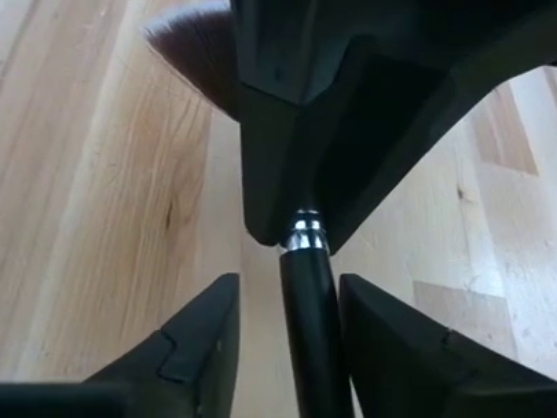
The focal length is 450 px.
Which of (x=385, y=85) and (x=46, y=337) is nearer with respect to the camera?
(x=385, y=85)

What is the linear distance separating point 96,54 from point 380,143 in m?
0.130

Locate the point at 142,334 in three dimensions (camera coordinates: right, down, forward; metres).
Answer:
(-0.042, 0.039, 0.134)

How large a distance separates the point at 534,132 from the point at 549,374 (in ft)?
0.470

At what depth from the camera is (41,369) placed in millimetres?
119

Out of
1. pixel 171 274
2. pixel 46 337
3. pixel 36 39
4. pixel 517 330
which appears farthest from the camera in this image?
pixel 517 330

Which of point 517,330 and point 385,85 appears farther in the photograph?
point 517,330

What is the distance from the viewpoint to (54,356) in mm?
122

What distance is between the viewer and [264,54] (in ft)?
0.286

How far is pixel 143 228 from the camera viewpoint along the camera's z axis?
0.492 ft

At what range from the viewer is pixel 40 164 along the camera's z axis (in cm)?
14.7

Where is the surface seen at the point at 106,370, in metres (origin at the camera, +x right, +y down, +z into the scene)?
(-0.024, 0.023, 0.060)

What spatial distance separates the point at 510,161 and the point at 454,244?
0.076 meters

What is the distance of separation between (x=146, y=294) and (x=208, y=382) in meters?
0.082

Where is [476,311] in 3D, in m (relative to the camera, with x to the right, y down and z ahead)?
(0.081, 0.042, 0.187)

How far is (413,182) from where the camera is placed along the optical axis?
210mm

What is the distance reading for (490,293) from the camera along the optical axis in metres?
0.195

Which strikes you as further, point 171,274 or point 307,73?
point 171,274

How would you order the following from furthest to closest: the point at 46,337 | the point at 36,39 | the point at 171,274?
the point at 36,39 > the point at 171,274 > the point at 46,337

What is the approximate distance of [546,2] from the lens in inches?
3.78

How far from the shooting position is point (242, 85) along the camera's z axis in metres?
0.092

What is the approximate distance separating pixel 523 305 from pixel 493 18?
0.144 meters

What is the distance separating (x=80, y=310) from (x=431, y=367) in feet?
0.345
